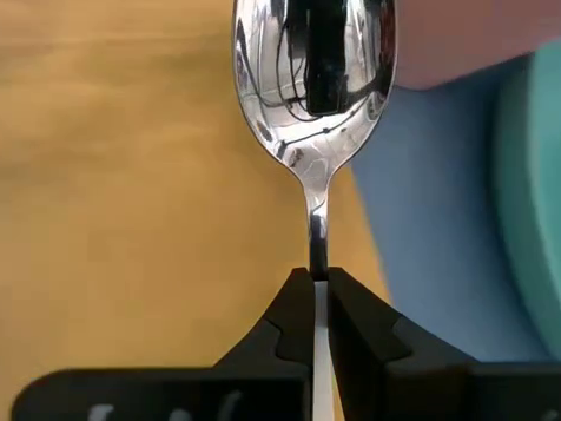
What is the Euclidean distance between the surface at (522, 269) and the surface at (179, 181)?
about 12.6 cm
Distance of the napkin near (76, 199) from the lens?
about 10.3 cm
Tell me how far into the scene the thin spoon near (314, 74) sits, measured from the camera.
about 9.5 cm
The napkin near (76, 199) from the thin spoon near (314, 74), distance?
about 7.1 cm
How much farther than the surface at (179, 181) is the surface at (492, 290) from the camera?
about 5.0 cm
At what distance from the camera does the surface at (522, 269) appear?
about 14.0 cm
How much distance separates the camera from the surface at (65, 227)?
about 10.2 cm
